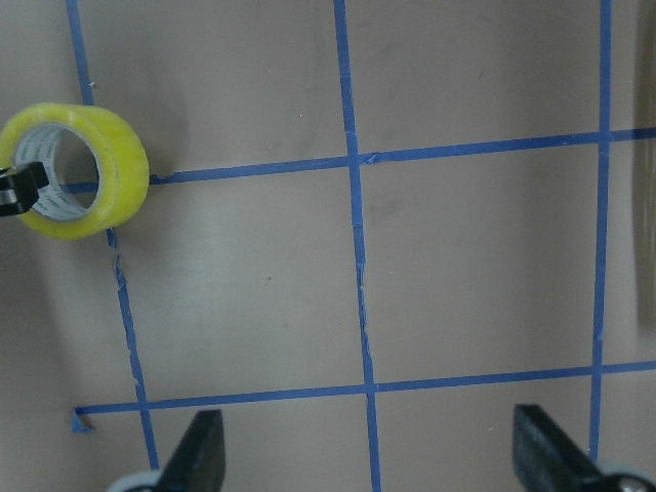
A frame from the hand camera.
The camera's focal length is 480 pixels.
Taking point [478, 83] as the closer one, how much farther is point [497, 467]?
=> That's about 85 mm.
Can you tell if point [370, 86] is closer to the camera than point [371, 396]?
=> Yep
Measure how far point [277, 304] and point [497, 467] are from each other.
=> Looks like 304 mm.
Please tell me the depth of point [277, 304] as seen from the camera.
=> Approximately 488 mm.
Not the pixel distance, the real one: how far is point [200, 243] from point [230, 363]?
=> Around 131 mm.
